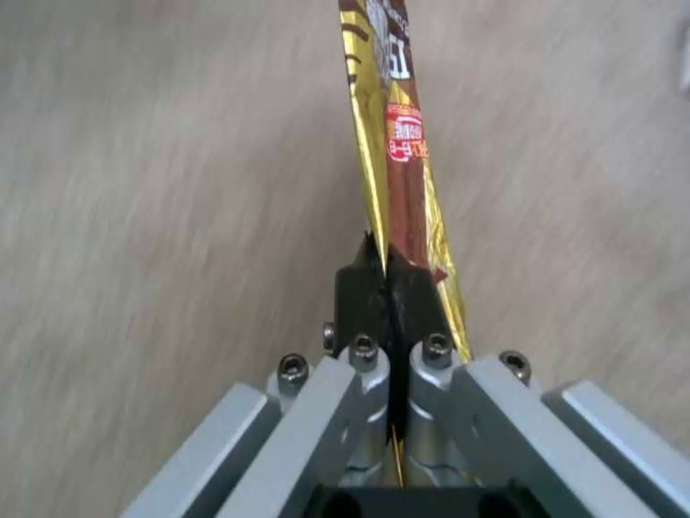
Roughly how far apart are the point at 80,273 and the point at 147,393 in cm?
5.9

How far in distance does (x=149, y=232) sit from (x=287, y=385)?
13.1 centimetres

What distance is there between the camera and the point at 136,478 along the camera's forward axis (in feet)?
0.420

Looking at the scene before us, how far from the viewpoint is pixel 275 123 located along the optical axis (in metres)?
0.236

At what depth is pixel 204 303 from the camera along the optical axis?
164 mm

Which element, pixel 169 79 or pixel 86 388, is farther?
pixel 169 79

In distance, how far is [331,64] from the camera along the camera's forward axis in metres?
0.280

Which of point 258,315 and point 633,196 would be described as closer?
point 258,315

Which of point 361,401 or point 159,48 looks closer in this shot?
point 361,401

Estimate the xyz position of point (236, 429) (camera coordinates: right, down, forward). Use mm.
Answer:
(-21, 25, 68)

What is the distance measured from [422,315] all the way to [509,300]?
11.2 cm

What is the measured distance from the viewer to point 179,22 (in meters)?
0.276

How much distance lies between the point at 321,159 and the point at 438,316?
0.467 feet

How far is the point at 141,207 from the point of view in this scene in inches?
7.27

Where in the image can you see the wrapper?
(399, 143)

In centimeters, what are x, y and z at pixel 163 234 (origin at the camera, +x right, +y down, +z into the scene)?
(-9.4, -1.0, 17.9)

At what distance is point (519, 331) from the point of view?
18.4 cm

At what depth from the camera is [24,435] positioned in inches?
4.99
